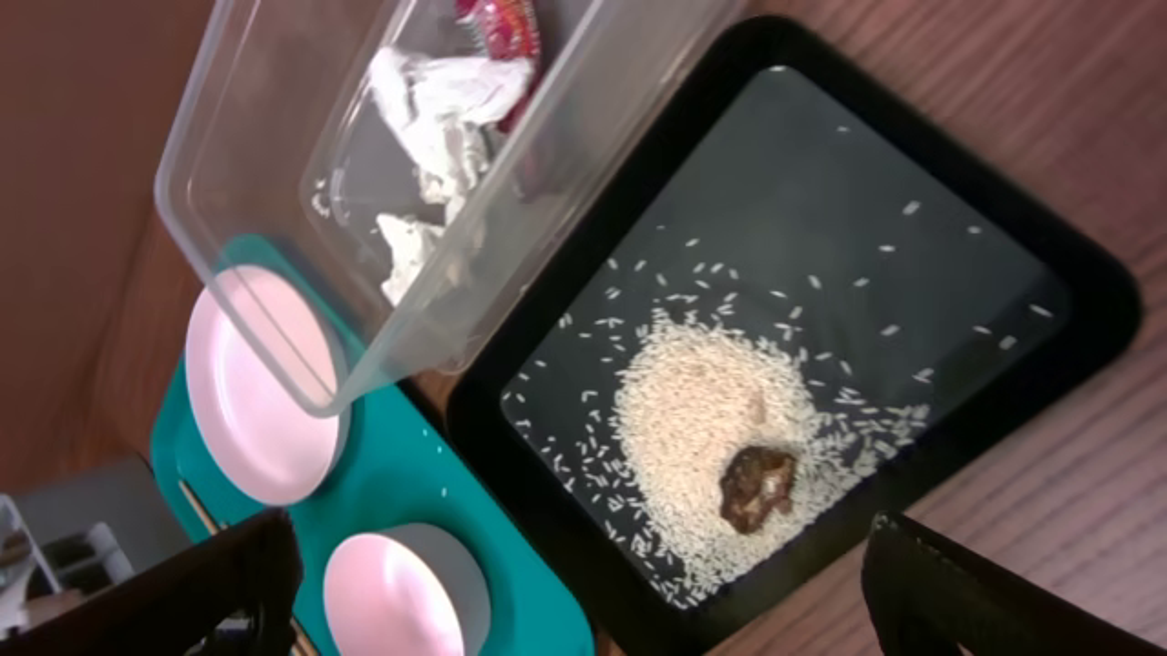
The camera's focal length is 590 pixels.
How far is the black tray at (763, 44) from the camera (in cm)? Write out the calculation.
Physical size ≈ 29.4 cm
Edges: (596, 620), (957, 146)
Apparent size = √((957 - 596)² + (620 - 146)²) = 596 px
Depth = focal length · physical size / apparent size = 590 · 29.4 / 596 = 29.1 cm
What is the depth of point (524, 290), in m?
0.34
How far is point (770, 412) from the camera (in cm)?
29.1
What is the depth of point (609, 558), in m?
0.34
